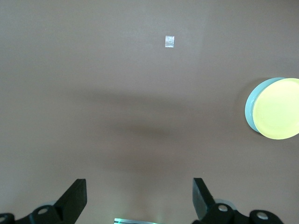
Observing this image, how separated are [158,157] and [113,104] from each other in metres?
0.229

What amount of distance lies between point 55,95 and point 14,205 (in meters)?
0.462

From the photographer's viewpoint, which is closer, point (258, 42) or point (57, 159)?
point (258, 42)

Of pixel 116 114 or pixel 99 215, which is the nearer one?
pixel 116 114

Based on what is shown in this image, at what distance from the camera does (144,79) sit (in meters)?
0.527

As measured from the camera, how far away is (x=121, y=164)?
0.608 meters

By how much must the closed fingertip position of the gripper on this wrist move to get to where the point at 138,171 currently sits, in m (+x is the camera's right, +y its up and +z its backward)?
(-0.032, -0.132, -0.452)

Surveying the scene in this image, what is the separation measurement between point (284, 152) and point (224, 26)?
459 millimetres

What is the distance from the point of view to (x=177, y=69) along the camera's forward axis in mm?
520

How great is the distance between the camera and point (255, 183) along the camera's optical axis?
24.96 inches

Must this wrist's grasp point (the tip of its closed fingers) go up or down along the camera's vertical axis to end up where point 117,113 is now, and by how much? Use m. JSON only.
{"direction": "up", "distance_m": 0.063}

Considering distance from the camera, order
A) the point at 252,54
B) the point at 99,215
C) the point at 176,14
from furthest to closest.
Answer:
the point at 99,215 → the point at 252,54 → the point at 176,14

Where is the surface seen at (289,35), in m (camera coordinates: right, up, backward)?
(0.382, 0.216, -0.495)

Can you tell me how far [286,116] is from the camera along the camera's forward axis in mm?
513

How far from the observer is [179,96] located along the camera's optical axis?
0.543 metres

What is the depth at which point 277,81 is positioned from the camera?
484 millimetres

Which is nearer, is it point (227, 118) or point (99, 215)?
point (227, 118)

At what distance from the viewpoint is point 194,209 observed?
665mm

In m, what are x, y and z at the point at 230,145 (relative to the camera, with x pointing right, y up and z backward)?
(0.261, -0.104, -0.591)

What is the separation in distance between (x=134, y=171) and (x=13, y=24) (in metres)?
0.552

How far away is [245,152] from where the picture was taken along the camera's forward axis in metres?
0.599

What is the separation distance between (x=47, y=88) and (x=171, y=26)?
1.306 ft

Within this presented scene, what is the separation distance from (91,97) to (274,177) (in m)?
0.674

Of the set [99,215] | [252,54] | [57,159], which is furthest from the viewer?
[99,215]

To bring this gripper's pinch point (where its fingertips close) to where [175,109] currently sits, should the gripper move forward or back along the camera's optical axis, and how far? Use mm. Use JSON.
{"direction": "forward", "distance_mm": 390}

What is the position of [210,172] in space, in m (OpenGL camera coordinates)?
(0.205, -0.203, -0.620)

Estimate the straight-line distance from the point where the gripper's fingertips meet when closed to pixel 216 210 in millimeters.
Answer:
79
